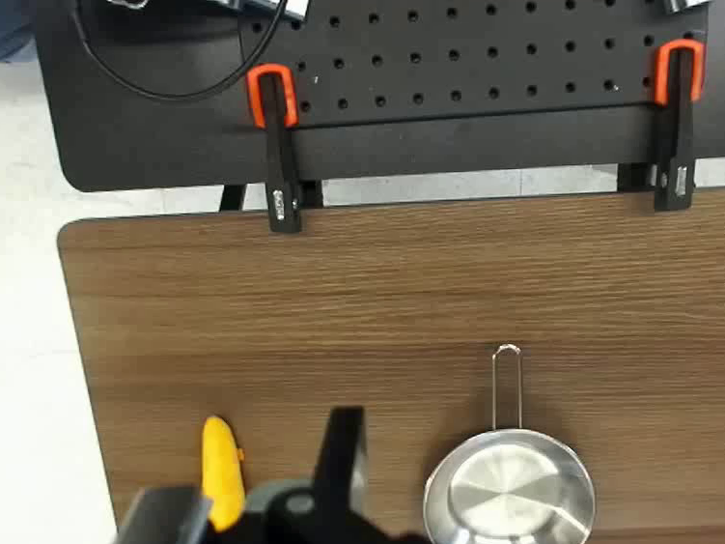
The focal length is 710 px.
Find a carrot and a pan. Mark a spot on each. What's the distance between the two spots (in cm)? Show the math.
Carrot: at (219, 466), depth ≈ 53.5 cm
Pan: at (508, 497), depth ≈ 58.2 cm
Gap in the image plane ≈ 22.5 cm
Depth gap = 58.2 − 53.5 = 4.7 cm
Straight-line distance = √(gap in the image plane² + depth gap²) = √(22.5² + 4.7²) = 23.0 cm
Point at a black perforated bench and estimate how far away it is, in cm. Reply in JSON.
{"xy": [477, 76], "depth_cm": 46.6}
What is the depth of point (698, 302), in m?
0.529
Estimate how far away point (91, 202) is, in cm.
120.5
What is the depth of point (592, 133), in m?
0.480
